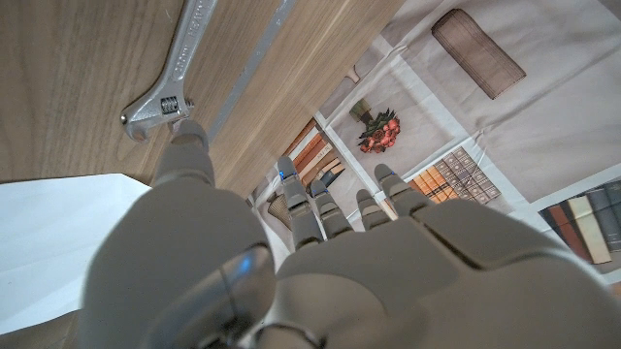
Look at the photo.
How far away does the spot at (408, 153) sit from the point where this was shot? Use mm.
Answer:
442mm
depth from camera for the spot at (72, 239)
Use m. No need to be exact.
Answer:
0.27m
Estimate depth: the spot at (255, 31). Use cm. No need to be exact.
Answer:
23cm
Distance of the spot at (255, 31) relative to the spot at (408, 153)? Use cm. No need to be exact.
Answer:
35cm
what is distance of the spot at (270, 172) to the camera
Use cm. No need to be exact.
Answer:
60cm
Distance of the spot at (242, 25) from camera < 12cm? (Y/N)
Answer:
N
